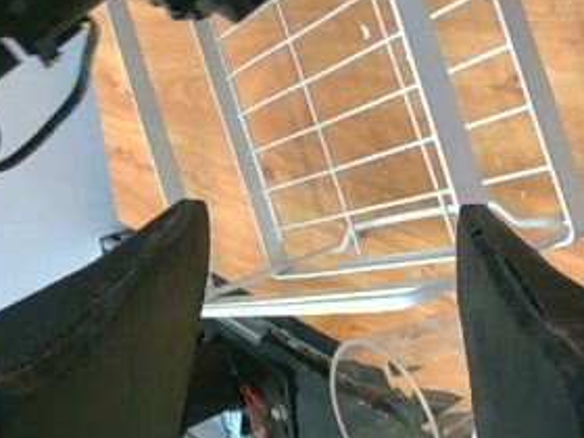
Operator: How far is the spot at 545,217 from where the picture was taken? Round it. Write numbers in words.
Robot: Thirty-eight centimetres.
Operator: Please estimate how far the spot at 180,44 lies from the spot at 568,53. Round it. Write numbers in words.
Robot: Forty centimetres.
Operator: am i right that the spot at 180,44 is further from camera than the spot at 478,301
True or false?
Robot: True.
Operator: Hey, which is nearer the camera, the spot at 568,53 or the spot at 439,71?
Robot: The spot at 439,71.
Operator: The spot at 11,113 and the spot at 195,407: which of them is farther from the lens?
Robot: The spot at 11,113.
